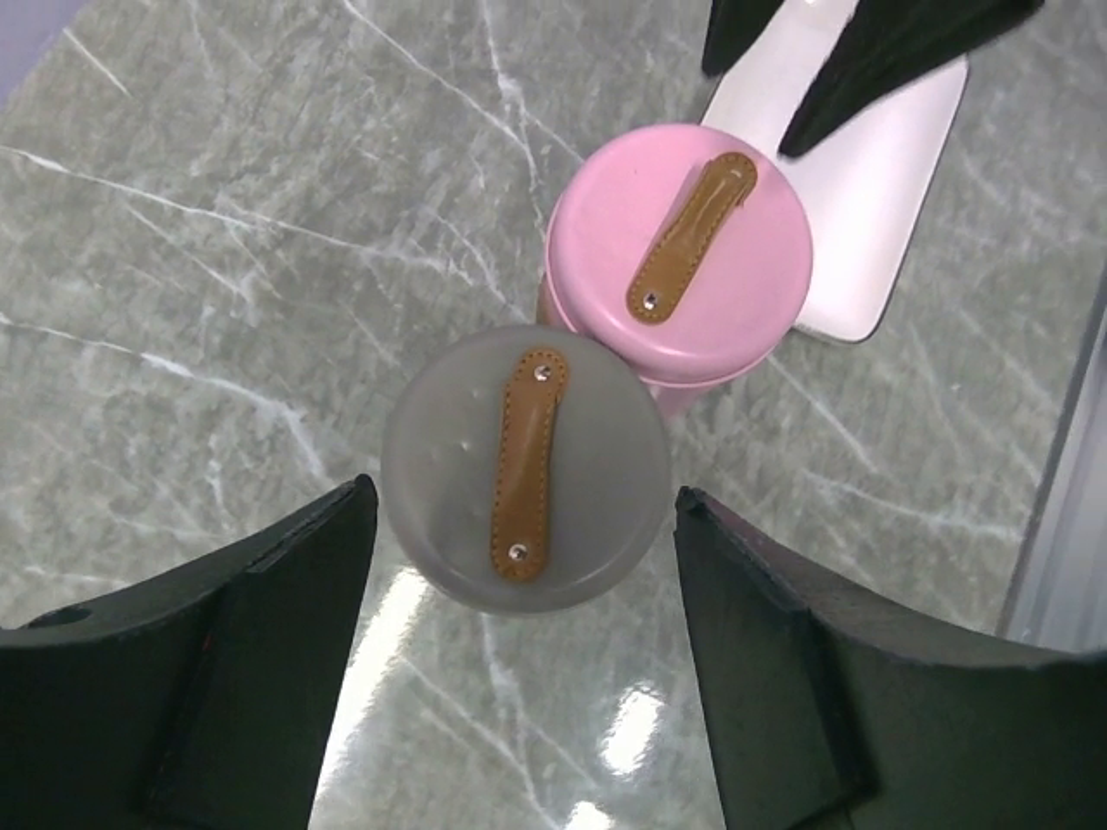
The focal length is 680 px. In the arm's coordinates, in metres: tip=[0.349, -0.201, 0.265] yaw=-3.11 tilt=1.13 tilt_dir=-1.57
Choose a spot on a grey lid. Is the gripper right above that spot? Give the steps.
Grey lid: pixel (528, 467)
Spot straight below the gripper: (518, 531)
Gap right in the image ≈ 0.003 m
Gap up in the image ≈ 0.021 m
Image right, in the arm's axes = (cos(yaw), sin(yaw)) = (cos(-3.11), sin(-3.11)) = (-1.000, -0.032)
Image up, in the arm's axes = (-sin(yaw), cos(yaw)) = (0.032, -1.000)
Move = gap right * image right + gap up * image up = 0.003 * (-1.000, -0.032) + 0.021 * (0.032, -1.000) = (-0.002, -0.021) m
Goal = tip + move = (0.349, -0.201) + (-0.002, -0.021) = (0.347, -0.222) m
Length of the move = sqrt((-0.002)^2 + (-0.021)^2) = 0.021 m
Lined up (within 0.02 m)? 0.021 >= 0.02, so no
